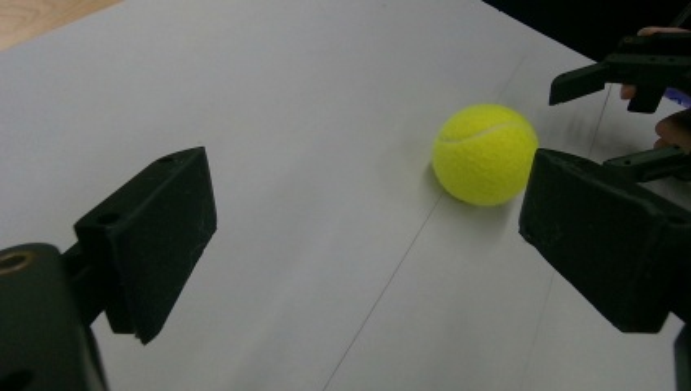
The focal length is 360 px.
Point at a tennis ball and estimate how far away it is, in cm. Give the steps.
Pixel: (486, 142)
Endpoints: (469, 203), (497, 104)
Span in the image = √((497 − 469)² + (203 − 104)²) = 103 px
Physical span ≈ 6.4 cm
Distance from the camera = focal length × physical span ÷ span in the image = 360 × 6.4 ÷ 103 = 22.4 cm
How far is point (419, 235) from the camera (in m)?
0.234
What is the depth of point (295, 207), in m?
0.225
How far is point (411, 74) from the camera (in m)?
0.319
